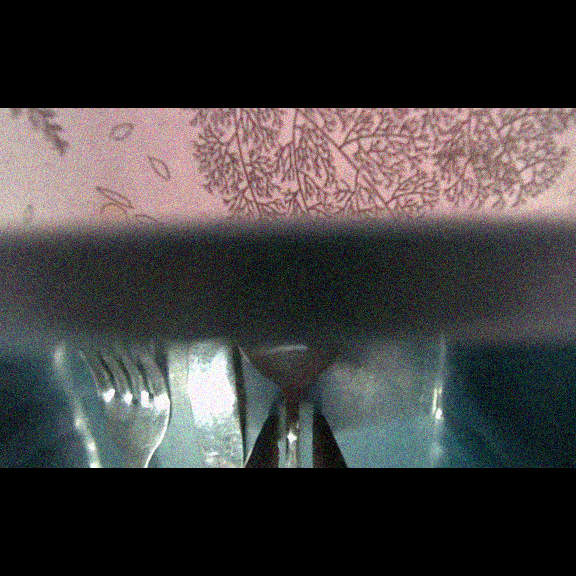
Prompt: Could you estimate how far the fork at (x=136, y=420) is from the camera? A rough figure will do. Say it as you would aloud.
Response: Ninety-four millimetres

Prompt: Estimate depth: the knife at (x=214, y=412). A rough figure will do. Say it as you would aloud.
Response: Ninety-four millimetres

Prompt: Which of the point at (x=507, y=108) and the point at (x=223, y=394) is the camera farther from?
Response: The point at (x=223, y=394)

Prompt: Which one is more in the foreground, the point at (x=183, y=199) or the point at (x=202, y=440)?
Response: The point at (x=183, y=199)

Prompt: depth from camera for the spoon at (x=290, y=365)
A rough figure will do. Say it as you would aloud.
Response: Eighty-eight millimetres

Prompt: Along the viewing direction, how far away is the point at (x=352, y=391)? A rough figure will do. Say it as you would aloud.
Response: Ninety-three millimetres

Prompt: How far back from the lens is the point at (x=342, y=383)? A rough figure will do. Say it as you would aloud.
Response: Ninety-one millimetres

